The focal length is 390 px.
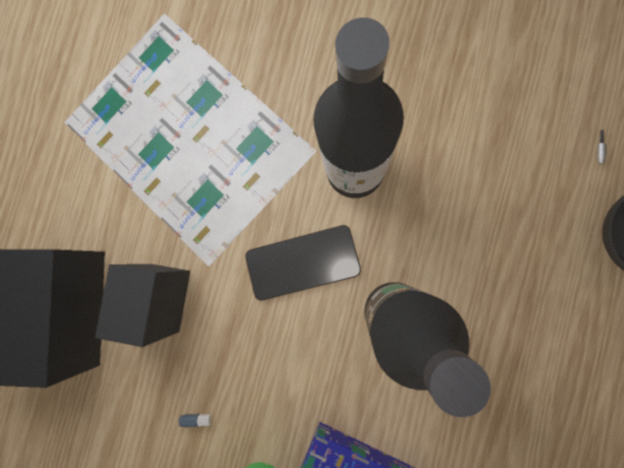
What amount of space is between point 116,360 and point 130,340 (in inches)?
5.10

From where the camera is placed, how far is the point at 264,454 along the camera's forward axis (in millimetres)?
502

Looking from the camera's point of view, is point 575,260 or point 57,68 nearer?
point 575,260

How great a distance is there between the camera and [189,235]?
0.532m

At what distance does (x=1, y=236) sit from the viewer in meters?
0.559

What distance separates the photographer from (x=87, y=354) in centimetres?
50.5

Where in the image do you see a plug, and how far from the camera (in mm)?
[601, 149], 480 mm

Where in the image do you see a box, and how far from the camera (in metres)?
(141, 303), 0.433 metres

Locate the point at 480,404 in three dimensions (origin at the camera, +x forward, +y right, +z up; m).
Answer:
(0.199, 0.085, -0.086)

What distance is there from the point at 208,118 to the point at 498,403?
0.522m

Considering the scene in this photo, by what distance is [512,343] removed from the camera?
48.3 cm

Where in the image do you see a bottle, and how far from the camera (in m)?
(359,111), 0.275 m

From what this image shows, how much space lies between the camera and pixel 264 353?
51.2 cm

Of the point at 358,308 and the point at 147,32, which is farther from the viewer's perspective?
the point at 147,32

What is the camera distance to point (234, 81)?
541mm

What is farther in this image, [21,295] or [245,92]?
[245,92]

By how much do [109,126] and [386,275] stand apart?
434 mm

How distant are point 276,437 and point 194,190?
339mm

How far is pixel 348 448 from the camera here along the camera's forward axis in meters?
0.458

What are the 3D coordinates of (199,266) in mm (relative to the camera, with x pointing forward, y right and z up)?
(528, -151, -44)
